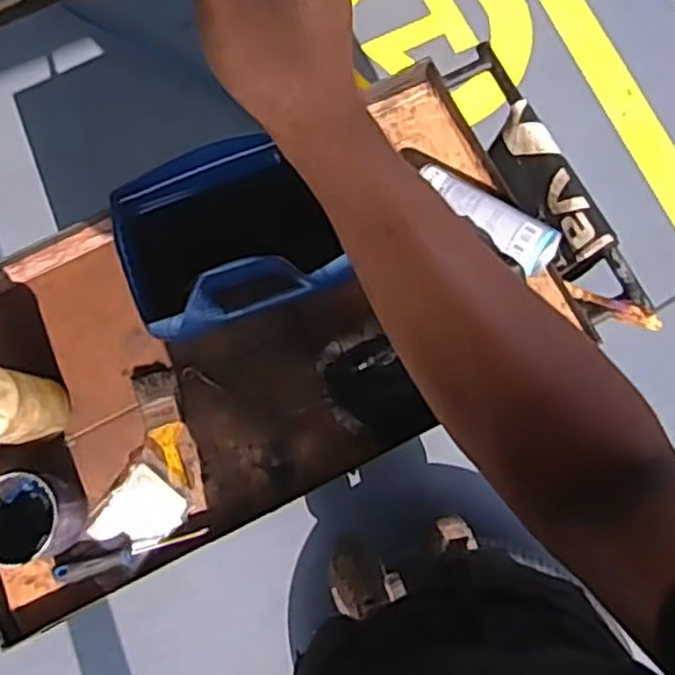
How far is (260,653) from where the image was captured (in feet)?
5.561

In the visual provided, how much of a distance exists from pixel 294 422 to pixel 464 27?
1353 mm

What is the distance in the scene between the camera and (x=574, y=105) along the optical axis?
190.6 cm

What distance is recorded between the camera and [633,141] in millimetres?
1819

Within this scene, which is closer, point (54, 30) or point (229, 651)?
point (229, 651)

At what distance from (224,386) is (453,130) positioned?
0.468m

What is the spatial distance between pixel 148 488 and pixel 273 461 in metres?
0.157

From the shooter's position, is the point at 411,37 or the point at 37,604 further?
the point at 411,37

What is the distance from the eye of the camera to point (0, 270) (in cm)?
99.5

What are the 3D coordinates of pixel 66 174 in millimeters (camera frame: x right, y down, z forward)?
(-698, -420, 1875)

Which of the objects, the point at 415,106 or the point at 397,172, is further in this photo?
the point at 415,106

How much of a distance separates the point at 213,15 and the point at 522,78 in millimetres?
1840

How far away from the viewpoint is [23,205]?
1.850 metres

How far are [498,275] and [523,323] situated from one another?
0.088 ft

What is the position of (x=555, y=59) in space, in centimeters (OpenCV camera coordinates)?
(57.8, -73.4, 190.6)

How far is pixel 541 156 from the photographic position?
1003 millimetres

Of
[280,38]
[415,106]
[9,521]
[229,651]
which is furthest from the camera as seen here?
[229,651]

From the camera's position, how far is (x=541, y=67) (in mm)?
1931

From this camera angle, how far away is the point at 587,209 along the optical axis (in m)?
0.985

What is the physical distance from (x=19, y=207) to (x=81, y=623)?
99.1cm

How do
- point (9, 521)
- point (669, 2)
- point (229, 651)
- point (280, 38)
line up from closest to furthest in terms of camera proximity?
point (280, 38) < point (9, 521) < point (229, 651) < point (669, 2)

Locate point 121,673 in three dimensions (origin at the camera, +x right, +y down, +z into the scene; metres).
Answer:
(-0.461, 0.709, 1.656)

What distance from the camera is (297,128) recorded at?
30.5 centimetres
